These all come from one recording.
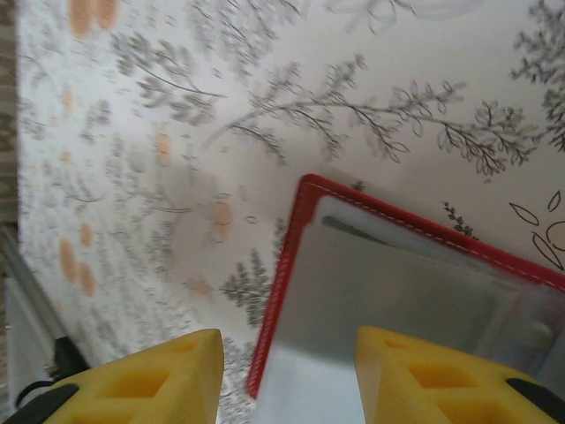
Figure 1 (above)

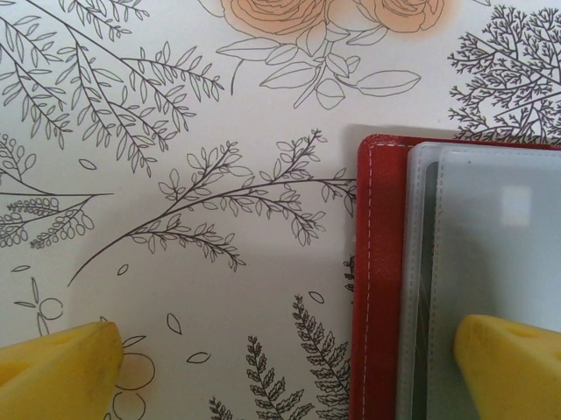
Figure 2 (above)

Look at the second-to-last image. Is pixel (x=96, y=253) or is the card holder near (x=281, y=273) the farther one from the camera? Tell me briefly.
Pixel (x=96, y=253) sits farther back.
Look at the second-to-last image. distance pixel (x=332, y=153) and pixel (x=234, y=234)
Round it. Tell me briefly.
That's roughly 6 cm.
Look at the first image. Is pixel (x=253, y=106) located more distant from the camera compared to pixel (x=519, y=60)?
yes
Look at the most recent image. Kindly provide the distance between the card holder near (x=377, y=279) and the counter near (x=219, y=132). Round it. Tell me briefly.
My estimate is 6 cm.
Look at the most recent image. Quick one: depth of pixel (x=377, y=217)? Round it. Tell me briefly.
10 cm, roughly.
